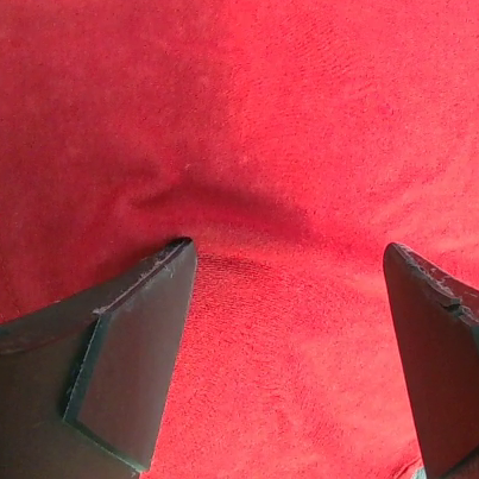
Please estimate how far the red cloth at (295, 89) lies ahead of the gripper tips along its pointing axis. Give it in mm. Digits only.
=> 50
